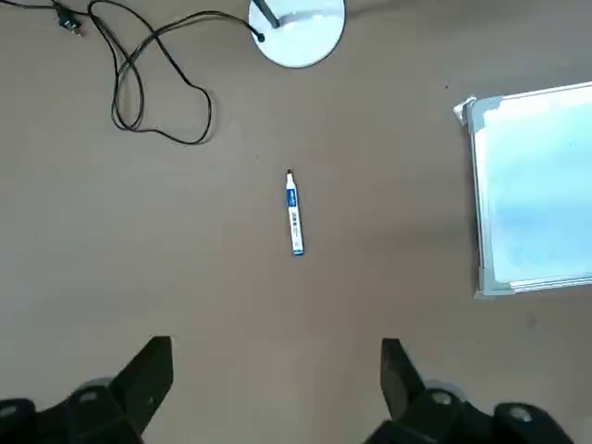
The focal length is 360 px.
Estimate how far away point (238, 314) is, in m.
0.610
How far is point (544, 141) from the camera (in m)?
0.512
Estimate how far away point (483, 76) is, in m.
0.514
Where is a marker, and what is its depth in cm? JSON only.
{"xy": [290, 187], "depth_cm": 56.1}
